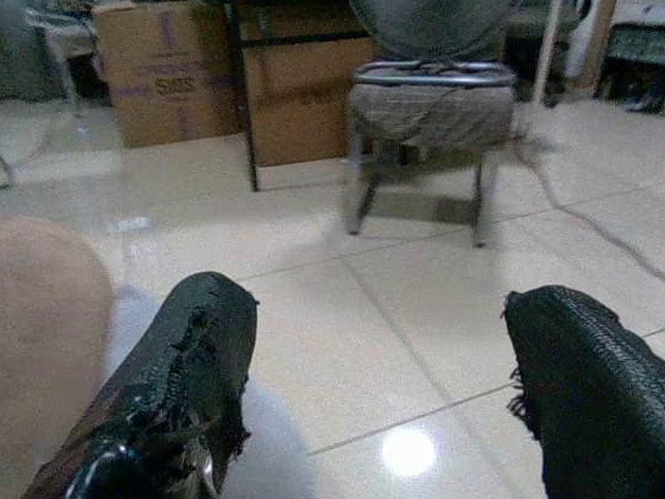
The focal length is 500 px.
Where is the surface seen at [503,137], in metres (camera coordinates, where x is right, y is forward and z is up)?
(0.403, 1.166, 0.264)

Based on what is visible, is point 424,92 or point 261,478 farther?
point 424,92

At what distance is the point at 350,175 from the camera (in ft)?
4.355

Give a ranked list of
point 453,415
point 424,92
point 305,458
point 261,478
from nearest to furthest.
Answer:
point 261,478 < point 305,458 < point 453,415 < point 424,92

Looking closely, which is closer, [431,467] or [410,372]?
[431,467]

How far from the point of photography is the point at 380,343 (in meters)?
1.043

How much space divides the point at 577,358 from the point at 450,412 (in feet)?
2.894

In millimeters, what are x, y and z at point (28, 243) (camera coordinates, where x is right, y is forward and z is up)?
(-414, 687, 8)

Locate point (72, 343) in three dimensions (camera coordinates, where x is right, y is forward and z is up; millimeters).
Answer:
(-278, 538, -101)

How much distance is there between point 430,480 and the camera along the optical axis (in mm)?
784

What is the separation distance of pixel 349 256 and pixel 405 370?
16.54 inches

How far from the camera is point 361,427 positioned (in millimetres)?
872

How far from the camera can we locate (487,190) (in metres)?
1.258

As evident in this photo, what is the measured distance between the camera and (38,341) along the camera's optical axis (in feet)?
1.717

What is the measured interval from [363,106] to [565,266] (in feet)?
2.140

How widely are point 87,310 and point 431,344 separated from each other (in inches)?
26.73

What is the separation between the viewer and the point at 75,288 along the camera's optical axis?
616mm

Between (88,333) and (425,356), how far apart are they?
25.74 inches

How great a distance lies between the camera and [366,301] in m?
1.159

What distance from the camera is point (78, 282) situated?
0.629 meters

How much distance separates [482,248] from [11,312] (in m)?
1.095

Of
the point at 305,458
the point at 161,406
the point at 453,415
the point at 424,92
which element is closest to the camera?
the point at 161,406

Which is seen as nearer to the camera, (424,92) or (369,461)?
(369,461)
